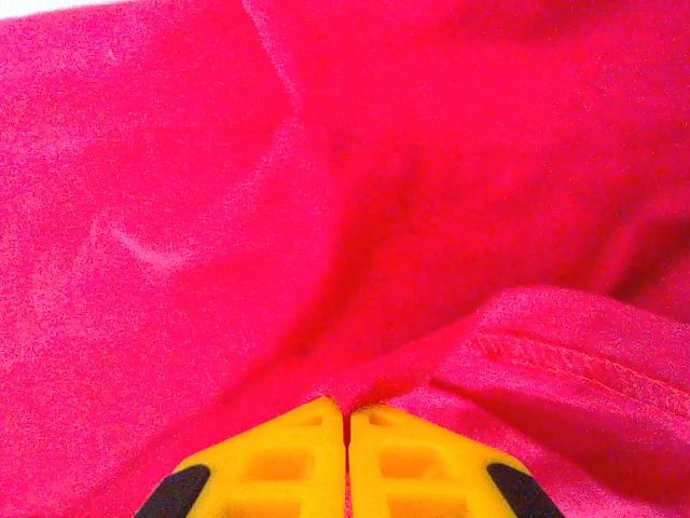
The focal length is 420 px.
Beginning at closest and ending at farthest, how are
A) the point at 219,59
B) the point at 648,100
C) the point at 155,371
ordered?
the point at 648,100
the point at 219,59
the point at 155,371

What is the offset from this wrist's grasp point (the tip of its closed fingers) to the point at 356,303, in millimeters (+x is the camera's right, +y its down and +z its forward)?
(4, -21, 42)

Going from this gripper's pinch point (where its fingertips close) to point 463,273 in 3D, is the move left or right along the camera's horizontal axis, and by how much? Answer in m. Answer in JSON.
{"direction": "right", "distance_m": 0.035}

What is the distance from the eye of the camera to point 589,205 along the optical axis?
0.115 m

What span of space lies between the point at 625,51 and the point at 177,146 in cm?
13.5

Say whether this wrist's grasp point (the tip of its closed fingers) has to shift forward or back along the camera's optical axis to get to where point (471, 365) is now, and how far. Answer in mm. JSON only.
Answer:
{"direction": "forward", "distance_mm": 31}

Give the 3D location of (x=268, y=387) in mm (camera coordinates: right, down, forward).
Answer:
(-24, 44, 146)

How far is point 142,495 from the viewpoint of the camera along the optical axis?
0.538 feet

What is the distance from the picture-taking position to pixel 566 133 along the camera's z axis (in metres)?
0.114

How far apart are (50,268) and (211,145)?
3.45 inches

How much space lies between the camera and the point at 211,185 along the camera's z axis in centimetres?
14.2

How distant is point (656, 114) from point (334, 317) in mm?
103

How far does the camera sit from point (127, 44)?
0.143 meters

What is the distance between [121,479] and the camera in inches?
6.55

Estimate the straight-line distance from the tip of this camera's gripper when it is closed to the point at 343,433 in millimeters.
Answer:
20

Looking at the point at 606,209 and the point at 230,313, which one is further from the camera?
the point at 230,313

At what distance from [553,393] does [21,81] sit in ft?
0.687

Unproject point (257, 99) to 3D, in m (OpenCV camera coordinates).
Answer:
(-0.026, -0.051, 0.134)

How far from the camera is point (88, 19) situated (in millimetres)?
145

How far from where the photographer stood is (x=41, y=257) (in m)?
0.168

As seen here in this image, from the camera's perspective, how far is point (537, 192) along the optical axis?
0.118 metres

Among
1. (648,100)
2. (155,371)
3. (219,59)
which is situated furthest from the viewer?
(155,371)

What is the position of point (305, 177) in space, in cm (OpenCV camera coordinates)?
(-1.1, -2.6, 13.1)

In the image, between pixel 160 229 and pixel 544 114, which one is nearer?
pixel 544 114

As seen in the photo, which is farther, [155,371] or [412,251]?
[155,371]

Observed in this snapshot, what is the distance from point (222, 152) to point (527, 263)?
102mm

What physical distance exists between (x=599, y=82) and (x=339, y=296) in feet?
0.306
